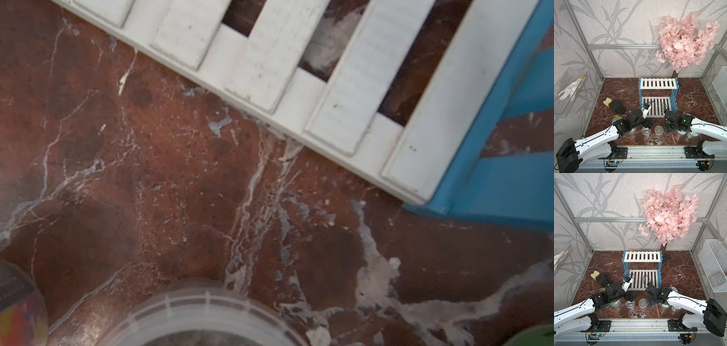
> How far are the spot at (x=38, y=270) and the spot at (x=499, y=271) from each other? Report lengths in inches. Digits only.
7.5
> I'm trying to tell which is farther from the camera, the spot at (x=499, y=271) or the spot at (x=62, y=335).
spot at (x=499, y=271)
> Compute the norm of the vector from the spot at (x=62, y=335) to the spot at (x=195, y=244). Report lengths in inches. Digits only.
2.6
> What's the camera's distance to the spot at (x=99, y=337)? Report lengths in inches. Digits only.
5.4
